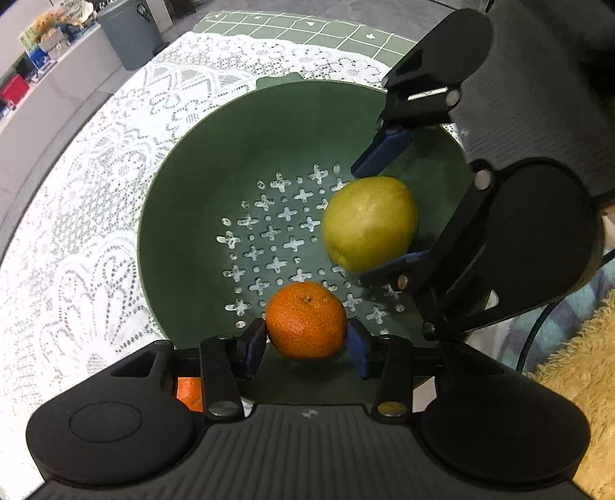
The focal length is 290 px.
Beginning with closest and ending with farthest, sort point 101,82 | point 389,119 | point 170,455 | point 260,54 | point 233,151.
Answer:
point 170,455 → point 389,119 → point 233,151 → point 260,54 → point 101,82

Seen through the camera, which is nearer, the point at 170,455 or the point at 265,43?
the point at 170,455

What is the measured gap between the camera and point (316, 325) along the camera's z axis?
0.133 m

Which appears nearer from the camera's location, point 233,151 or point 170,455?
point 170,455

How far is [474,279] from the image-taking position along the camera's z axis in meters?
0.089

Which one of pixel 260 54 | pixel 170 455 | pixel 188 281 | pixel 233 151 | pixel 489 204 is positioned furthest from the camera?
pixel 260 54

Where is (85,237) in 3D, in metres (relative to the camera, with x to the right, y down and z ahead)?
(-0.236, -0.020, 0.236)

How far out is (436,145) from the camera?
0.513 feet

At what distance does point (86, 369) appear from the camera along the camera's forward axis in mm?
193

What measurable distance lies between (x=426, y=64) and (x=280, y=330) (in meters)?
0.149

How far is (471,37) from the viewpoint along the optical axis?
0.264 feet

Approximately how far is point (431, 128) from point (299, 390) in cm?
16.6

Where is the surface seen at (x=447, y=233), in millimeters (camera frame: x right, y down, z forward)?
(54, -9, 101)

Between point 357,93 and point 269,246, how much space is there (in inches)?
5.13

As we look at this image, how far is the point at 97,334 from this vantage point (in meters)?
0.203

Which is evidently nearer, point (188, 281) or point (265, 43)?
point (188, 281)

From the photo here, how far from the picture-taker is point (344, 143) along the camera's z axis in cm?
20.7

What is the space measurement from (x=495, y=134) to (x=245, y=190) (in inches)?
7.22

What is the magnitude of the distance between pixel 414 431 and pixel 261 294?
0.168 meters

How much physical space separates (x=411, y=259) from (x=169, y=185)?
0.470 ft

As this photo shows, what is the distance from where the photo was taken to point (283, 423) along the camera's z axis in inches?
2.21

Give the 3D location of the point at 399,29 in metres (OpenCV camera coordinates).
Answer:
(0.433, -1.071, 0.987)

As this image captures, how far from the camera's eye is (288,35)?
324 mm
